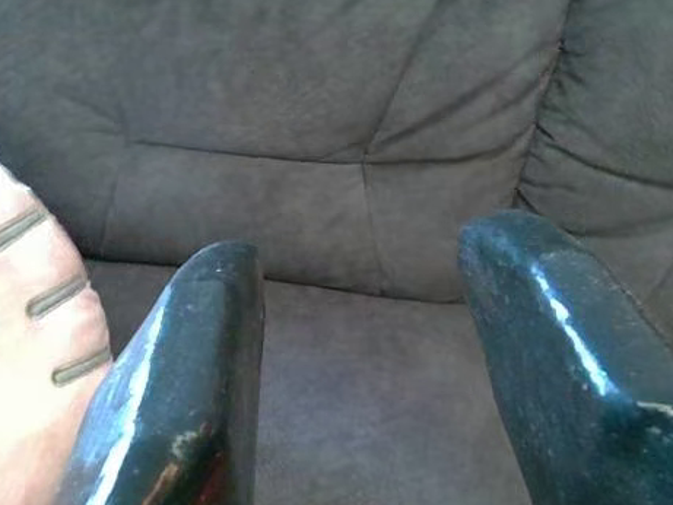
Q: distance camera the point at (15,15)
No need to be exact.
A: 50 centimetres
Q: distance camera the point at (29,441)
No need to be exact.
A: 30 centimetres
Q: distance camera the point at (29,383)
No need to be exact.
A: 31 centimetres
